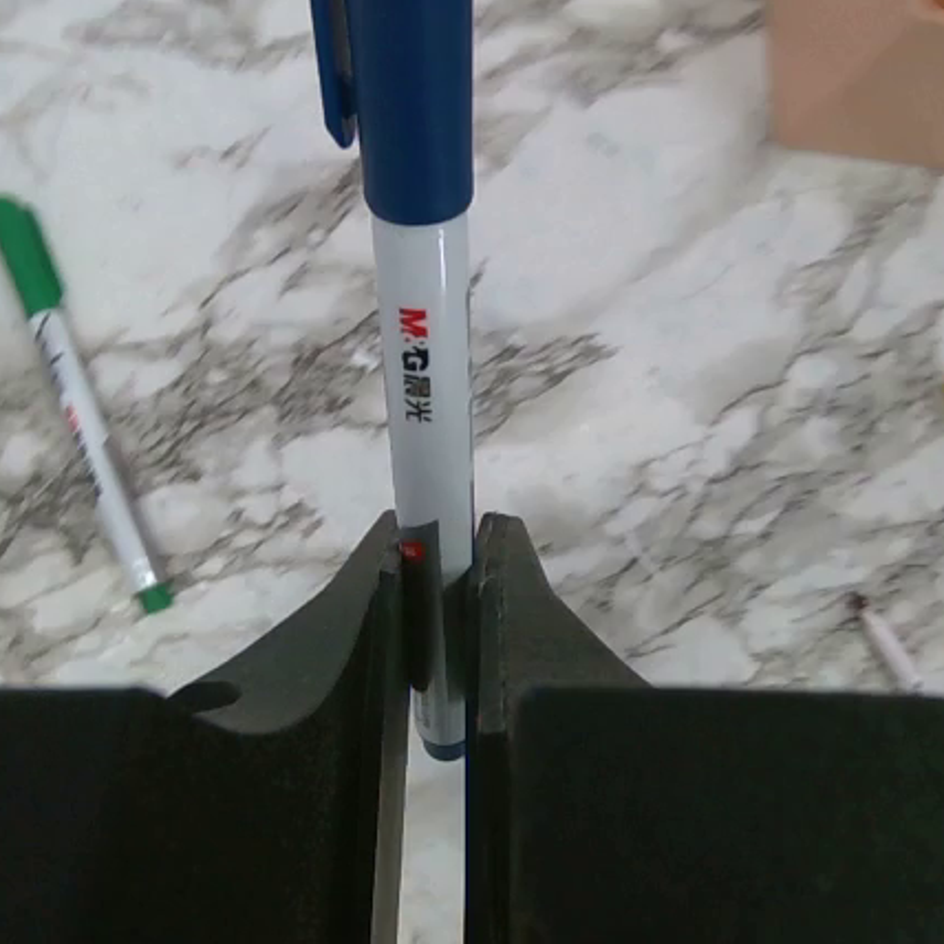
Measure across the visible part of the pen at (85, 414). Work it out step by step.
True size ≈ 13.9 cm
Endpoints: (2, 197), (160, 609)
Apparent size = √((160 - 2)² + (609 - 197)²) = 441 px
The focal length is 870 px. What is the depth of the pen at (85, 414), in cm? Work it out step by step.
Depth = focal length × true size / apparent size = 870 × 13.9 / 441 = 27.4 cm
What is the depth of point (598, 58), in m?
0.343
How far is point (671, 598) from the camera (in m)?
0.308
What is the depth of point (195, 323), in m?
0.288
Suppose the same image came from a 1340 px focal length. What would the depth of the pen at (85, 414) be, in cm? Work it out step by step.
Depth = focal length × true size / apparent size = 1340 × 13.9 / 441 = 42.2 cm
